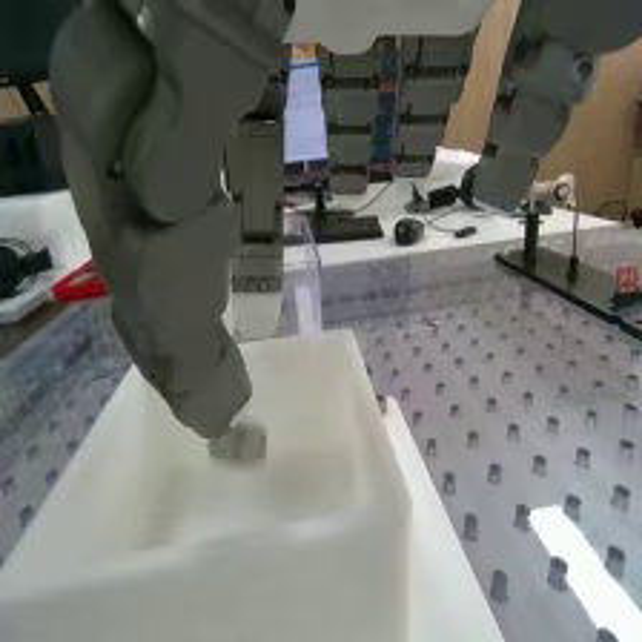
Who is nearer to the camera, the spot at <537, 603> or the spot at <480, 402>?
The spot at <537, 603> is nearer.
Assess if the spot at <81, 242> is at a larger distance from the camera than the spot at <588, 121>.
Nope
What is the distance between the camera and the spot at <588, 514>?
17.0 centimeters, roughly.
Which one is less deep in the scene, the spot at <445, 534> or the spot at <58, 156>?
It's the spot at <445, 534>.
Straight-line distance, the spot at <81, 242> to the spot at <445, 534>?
Close to 115.3 centimeters.
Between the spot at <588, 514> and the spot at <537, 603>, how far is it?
The distance is about 5.0 centimeters.
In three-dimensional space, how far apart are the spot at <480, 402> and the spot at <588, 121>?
Somewhere around 321.0 centimeters.
